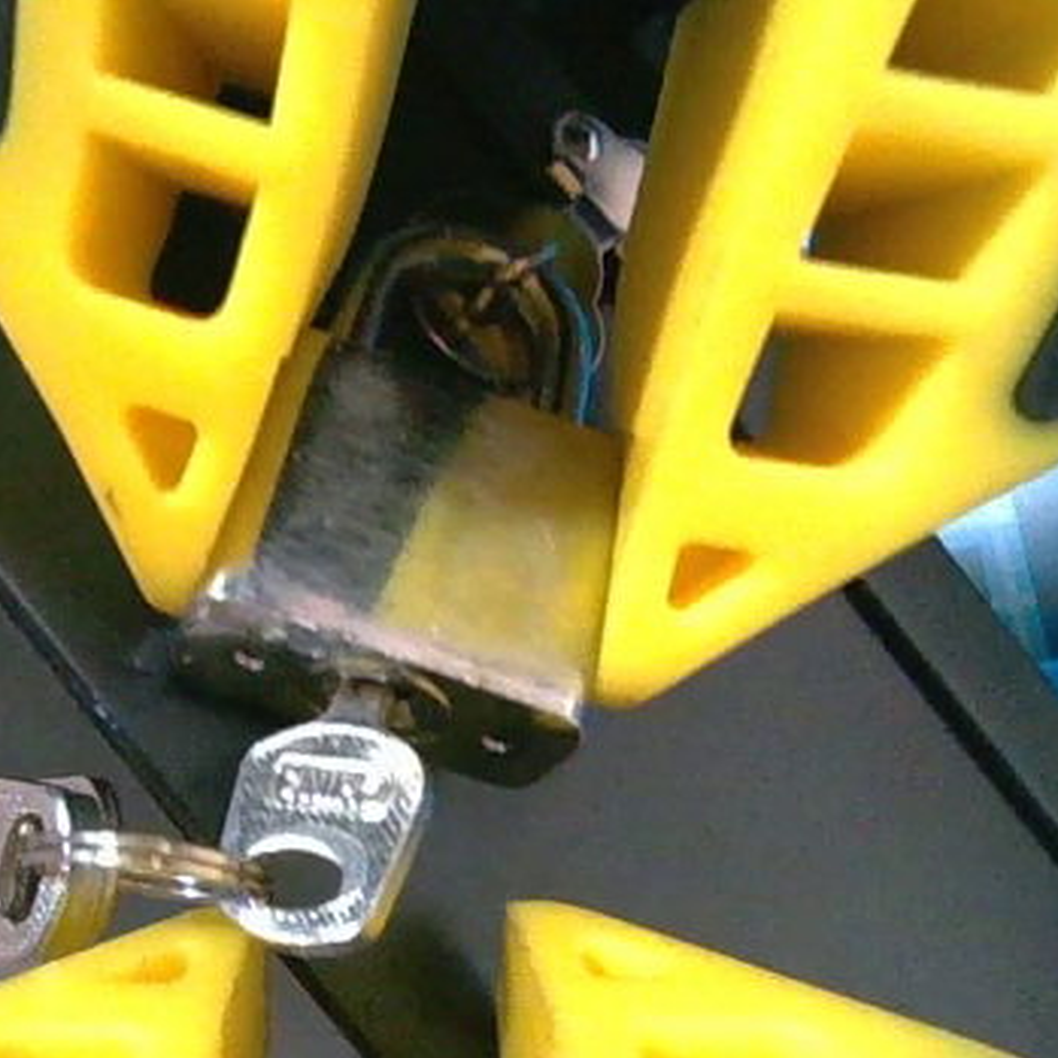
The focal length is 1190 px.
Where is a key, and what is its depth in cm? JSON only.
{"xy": [331, 792], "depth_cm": 8.3}
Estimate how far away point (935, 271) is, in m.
0.070
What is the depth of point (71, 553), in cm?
9.8
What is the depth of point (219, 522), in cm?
8.1
